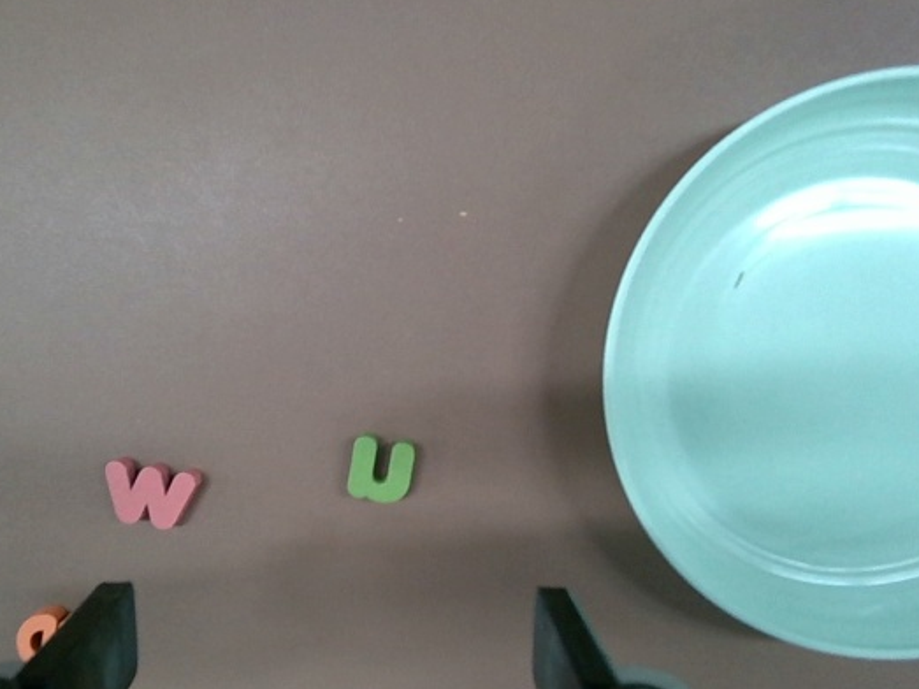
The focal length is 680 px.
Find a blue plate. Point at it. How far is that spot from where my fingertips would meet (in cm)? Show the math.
Where the fingertips would meet: at (340, 603), depth ≈ 16.4 cm
Blue plate: at (774, 357), depth ≈ 24.8 cm
Ahead = object depth - fingertip depth = 24.8 - 16.4 = 8.4 cm
Right of the fingertips ≈ 15.3 cm
Down from the fingertips ≈ -5.9 cm
Total distance = √(ahead² + right² + down²) = √(8.4² + 15.3² + (-5.9)²) = 18.4 cm
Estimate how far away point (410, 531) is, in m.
0.27
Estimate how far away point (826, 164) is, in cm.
23.8
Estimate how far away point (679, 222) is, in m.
0.23
